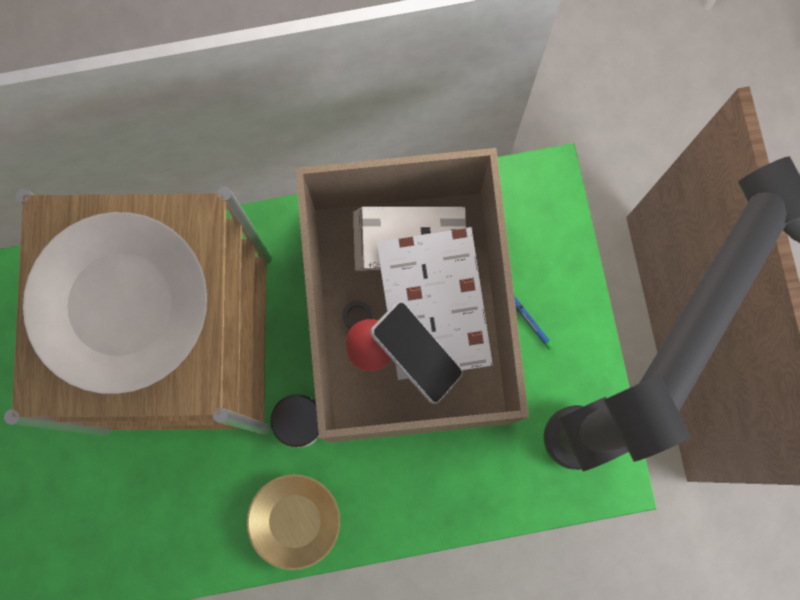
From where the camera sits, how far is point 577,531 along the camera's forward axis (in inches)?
95.67

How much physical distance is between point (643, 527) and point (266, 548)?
109.7cm

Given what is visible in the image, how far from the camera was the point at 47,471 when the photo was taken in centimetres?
170.3

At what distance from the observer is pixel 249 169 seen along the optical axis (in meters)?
2.307

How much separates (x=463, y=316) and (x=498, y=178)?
0.212m

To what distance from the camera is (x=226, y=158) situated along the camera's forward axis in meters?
2.206

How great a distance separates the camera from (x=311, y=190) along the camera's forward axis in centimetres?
164.9

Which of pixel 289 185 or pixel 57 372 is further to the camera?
pixel 289 185

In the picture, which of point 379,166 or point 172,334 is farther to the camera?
point 379,166

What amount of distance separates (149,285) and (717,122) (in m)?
1.034

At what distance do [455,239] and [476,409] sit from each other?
0.305m

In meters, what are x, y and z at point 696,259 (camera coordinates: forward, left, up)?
(2.069, -0.585, 0.080)

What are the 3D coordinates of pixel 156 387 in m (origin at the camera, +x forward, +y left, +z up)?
(1.310, 0.304, -0.109)

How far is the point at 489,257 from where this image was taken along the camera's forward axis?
1.722 meters

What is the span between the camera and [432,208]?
5.297 feet

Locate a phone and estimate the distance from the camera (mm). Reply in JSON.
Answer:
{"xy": [416, 352], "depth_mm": 1538}

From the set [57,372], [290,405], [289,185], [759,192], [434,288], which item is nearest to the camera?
[57,372]

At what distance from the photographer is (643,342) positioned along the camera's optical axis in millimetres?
2501
